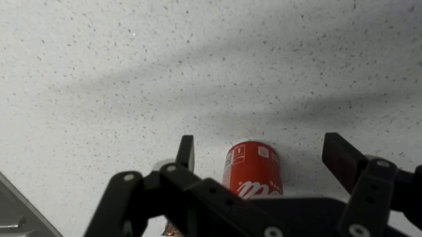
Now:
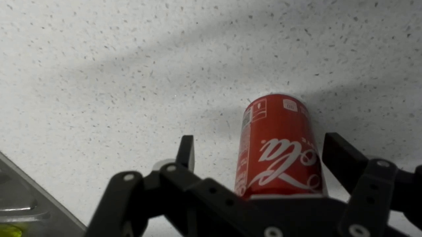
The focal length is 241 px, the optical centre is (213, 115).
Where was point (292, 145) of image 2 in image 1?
[262, 188]
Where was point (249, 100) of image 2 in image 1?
[231, 144]
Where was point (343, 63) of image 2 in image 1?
[305, 121]
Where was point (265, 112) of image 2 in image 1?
[243, 157]
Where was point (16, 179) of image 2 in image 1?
[10, 198]
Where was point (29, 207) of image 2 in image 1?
[17, 225]
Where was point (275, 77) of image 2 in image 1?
[253, 128]
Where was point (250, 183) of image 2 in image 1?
hidden
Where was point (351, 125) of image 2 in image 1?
[313, 168]
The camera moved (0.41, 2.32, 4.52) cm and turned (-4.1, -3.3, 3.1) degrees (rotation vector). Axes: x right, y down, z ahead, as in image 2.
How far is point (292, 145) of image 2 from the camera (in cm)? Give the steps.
In image 1: (262, 188)
Lens distortion: small
With the camera's turn undone = (262, 188) rotated by (4.1, 3.3, -3.1) degrees = (279, 167)
Parallax in y = 167 - 145 = 22 px
Pixels from centre = 167 - 115 = 52 px
Depth = (focal length · move down - pixels from centre · move ahead) / parallax = (241 · 2.32 - 52 · 4.52) / 22 = (559.12 - 235.04) / 22 = 324.08 / 22 = 14.7 cm
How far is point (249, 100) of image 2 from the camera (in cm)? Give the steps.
In image 1: (231, 144)
Lens distortion: small
With the camera's turn undone = (231, 144) rotated by (4.1, 3.3, -3.1) degrees = (246, 125)
Parallax in y = 125 - 100 = 25 px
Pixels from centre = 125 - 115 = 10 px
Depth = (focal length · move down - pixels from centre · move ahead) / parallax = (241 · 2.32 - 10 · 4.52) / 25 = (559.12 - 45.2) / 25 = 513.92 / 25 = 20.6 cm
